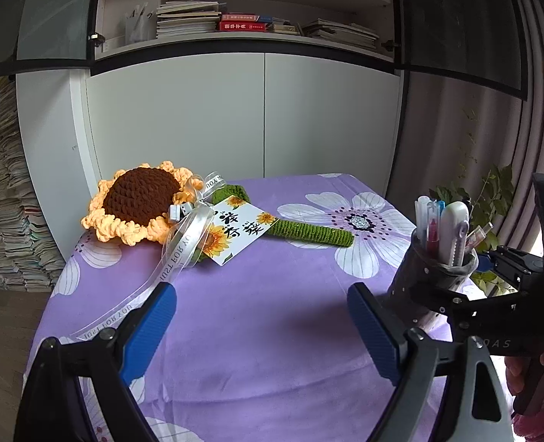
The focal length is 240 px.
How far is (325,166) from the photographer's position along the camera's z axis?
0.78 meters

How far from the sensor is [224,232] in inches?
11.45

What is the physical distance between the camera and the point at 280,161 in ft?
2.38

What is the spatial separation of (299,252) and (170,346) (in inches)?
7.68

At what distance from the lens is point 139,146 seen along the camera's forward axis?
0.57 meters

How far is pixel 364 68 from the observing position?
0.61 meters

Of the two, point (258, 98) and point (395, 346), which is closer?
point (395, 346)

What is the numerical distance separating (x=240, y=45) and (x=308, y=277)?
2.034ft

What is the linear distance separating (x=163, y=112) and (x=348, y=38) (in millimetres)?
715

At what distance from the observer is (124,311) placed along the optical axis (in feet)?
0.67

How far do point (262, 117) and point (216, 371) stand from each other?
2.076ft

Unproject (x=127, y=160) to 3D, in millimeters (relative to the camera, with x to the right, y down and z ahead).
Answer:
(-419, -178, 575)

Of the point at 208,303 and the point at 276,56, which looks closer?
the point at 208,303

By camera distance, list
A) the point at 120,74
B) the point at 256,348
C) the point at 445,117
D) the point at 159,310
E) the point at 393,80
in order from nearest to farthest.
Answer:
the point at 159,310, the point at 256,348, the point at 120,74, the point at 445,117, the point at 393,80

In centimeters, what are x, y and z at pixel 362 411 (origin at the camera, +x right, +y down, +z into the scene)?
(7.5, 15.3, 13.1)

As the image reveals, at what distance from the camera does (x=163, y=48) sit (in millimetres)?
456

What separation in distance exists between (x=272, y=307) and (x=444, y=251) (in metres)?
0.17

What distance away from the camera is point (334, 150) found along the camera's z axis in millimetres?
755

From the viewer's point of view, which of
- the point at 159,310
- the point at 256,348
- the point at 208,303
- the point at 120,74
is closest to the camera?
the point at 159,310

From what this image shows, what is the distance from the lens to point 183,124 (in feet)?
1.89

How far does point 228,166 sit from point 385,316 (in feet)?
2.16

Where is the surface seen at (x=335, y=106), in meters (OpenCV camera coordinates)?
(0.206, -0.366, 0.668)

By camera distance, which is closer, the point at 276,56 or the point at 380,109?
the point at 276,56
